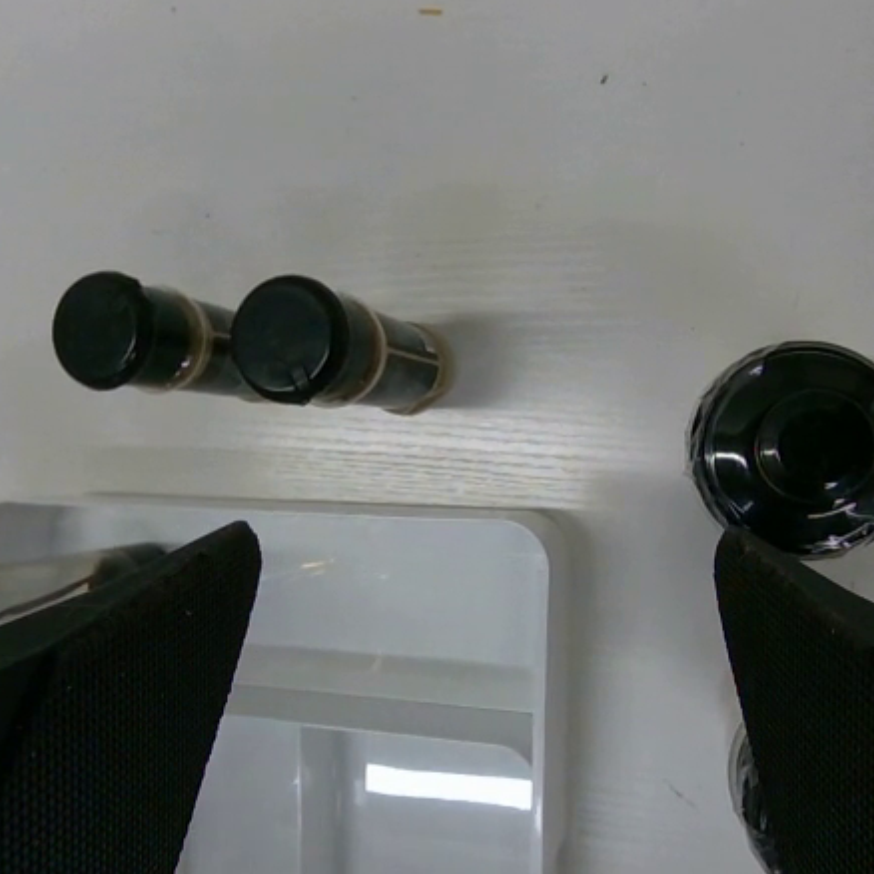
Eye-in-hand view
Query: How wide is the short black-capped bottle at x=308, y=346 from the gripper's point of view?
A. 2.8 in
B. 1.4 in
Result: B.
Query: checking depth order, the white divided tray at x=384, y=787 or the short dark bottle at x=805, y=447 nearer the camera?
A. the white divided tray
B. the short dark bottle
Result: B.
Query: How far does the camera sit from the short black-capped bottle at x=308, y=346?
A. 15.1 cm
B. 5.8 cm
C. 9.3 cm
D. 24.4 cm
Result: D.
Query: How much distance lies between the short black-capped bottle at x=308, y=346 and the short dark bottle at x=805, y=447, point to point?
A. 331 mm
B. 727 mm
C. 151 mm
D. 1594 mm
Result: C.
